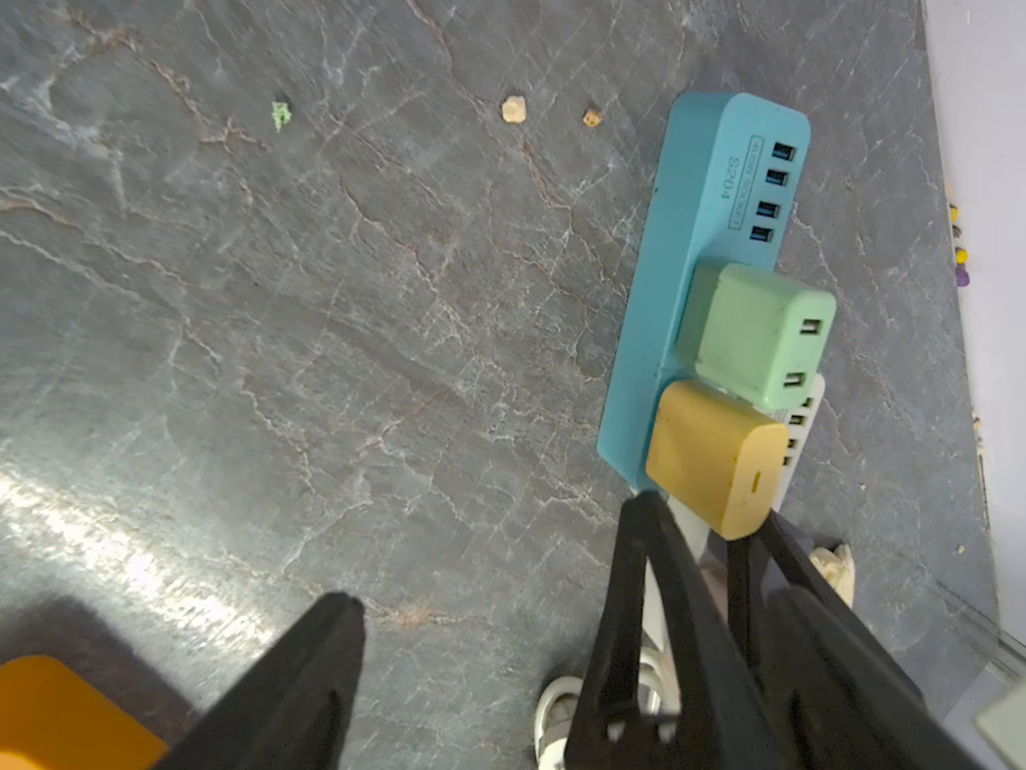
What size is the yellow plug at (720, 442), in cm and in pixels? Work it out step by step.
Actual size ≈ 4.2 cm
Endpoints: (688, 507), (741, 401)
Size in pixels = sqrt((741 - 688)^2 + (507 - 401)^2) = 119 px
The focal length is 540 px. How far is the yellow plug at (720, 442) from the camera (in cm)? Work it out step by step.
Distance from the camera = focal length * actual size / size in pixels = 540 * 4.2 / 119 = 19.1 cm
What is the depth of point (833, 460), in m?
0.360
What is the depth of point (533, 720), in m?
0.299
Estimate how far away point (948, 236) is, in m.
0.346
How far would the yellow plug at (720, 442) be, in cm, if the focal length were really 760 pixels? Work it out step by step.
Distance from the camera = focal length * actual size / size in pixels = 760 * 4.2 / 119 = 26.8 cm
